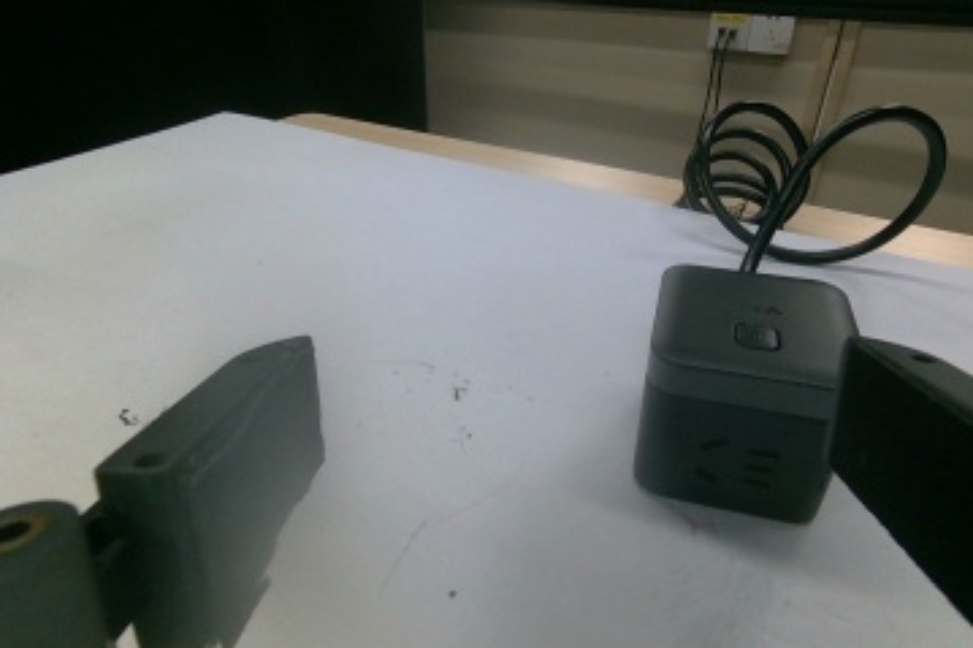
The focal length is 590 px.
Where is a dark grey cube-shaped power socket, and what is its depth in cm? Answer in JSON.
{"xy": [754, 332], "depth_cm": 17.3}
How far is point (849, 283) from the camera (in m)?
0.307
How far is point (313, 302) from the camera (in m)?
0.298
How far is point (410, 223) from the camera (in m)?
0.372
